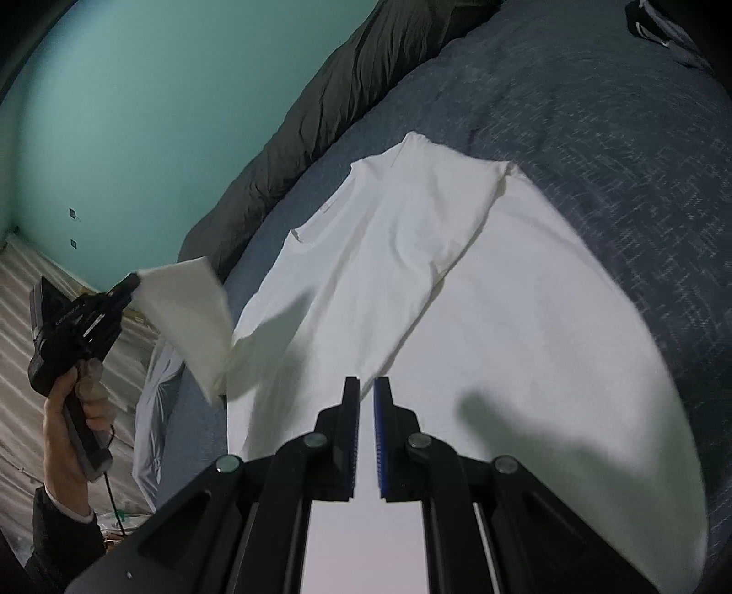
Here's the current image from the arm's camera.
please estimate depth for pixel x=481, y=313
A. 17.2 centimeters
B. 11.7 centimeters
A. 17.2 centimeters

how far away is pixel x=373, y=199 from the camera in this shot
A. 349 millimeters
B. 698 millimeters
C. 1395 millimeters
A. 349 millimeters

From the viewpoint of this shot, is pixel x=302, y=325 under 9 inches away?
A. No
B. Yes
A. No

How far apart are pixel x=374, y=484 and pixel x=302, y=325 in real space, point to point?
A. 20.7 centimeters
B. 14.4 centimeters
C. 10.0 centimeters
A. 20.7 centimeters

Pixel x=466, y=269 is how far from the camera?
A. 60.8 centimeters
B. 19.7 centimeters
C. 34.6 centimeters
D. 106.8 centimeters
B. 19.7 centimeters

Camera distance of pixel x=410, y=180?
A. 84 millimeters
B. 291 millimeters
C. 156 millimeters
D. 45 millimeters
B. 291 millimeters

